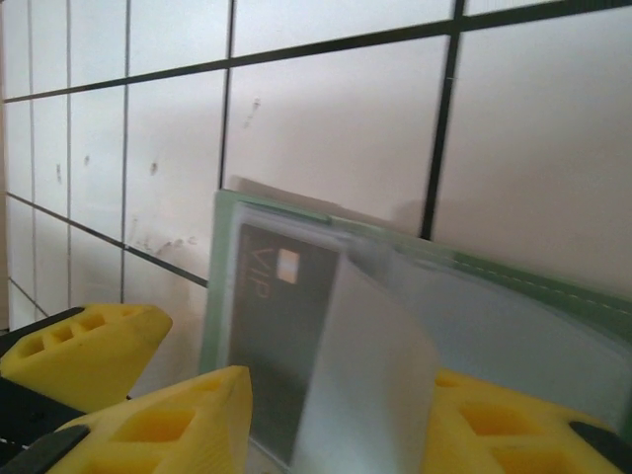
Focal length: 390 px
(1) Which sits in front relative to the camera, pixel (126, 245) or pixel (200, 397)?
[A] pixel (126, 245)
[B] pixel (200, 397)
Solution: B
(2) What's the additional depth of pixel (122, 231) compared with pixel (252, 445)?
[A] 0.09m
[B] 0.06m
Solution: A
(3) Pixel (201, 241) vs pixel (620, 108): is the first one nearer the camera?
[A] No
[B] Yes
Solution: A
